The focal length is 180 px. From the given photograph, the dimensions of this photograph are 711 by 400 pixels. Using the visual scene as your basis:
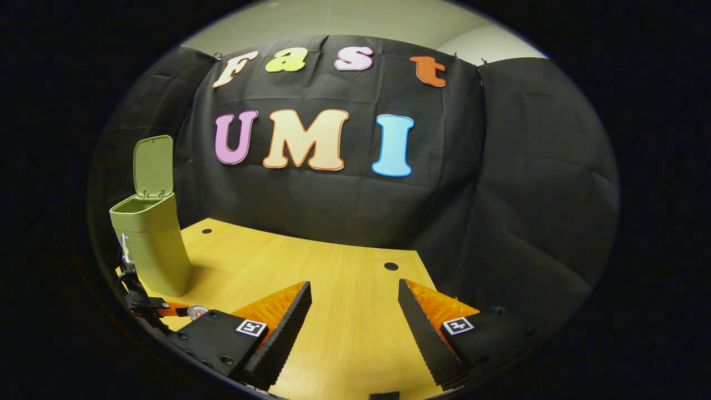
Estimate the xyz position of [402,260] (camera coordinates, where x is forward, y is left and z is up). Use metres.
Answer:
(0.631, -0.189, -0.176)

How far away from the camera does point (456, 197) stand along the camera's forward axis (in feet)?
2.230

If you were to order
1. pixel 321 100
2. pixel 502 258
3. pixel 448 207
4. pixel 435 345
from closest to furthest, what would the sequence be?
pixel 435 345, pixel 502 258, pixel 321 100, pixel 448 207

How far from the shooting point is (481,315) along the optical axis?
0.066 metres

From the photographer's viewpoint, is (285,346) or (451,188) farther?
(451,188)

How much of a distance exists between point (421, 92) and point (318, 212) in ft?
2.408

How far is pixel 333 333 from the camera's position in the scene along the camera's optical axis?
0.302 meters

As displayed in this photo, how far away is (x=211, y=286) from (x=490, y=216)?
39.29 inches

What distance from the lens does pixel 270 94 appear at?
587mm

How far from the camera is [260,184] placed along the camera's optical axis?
0.694 metres

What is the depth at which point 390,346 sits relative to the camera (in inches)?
10.67

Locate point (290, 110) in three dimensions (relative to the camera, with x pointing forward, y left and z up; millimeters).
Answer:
(603, 249, 500)

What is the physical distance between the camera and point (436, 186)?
643 millimetres

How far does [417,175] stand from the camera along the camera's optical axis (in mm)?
639

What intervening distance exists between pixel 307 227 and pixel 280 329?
0.676 metres

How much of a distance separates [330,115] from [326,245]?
0.573 meters

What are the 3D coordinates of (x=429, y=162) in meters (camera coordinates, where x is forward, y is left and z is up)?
(0.625, -0.300, 0.238)

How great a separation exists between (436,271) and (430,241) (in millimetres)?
189

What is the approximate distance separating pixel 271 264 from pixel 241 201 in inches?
16.29

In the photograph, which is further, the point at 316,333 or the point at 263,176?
the point at 263,176

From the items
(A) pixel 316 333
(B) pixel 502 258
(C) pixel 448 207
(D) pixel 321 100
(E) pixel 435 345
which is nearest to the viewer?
(E) pixel 435 345

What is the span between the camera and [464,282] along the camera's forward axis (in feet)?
2.271

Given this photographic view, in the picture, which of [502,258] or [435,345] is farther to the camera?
[502,258]
